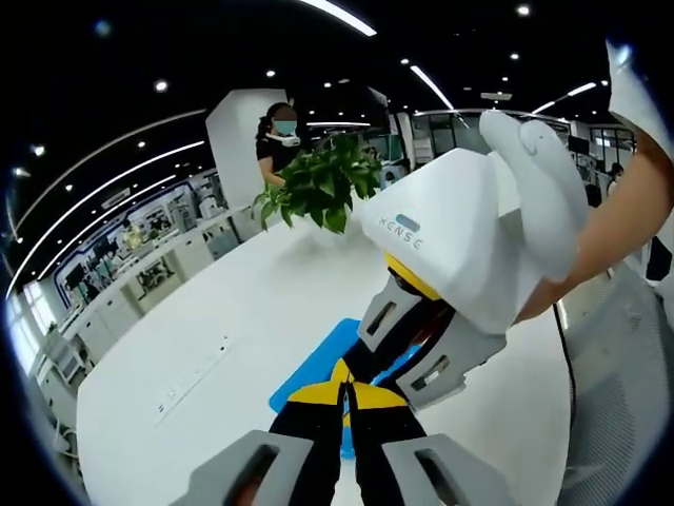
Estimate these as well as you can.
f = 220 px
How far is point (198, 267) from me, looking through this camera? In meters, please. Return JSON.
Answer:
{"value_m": 2.07}
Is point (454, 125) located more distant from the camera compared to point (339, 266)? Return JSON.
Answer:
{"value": true}
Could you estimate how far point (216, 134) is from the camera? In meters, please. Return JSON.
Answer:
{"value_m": 2.32}
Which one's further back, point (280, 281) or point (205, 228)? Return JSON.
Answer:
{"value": "point (205, 228)"}
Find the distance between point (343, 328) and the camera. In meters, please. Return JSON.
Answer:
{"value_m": 0.31}
